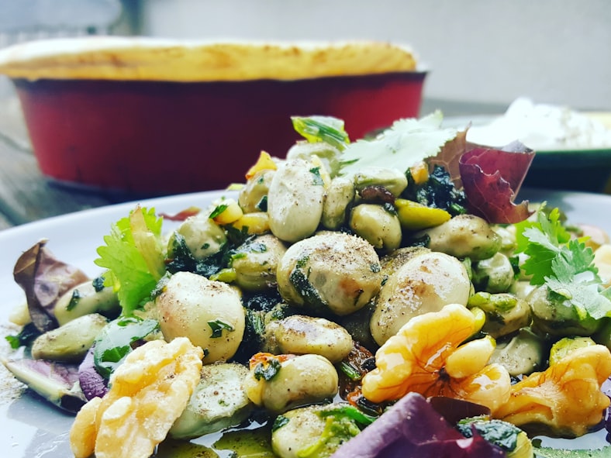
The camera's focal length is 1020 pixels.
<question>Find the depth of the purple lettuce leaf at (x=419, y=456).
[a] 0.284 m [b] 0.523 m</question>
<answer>[a] 0.284 m</answer>
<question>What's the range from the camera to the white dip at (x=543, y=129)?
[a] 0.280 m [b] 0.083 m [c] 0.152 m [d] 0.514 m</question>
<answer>[d] 0.514 m</answer>
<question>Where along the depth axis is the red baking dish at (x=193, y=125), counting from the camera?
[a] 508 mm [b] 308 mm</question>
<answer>[a] 508 mm</answer>
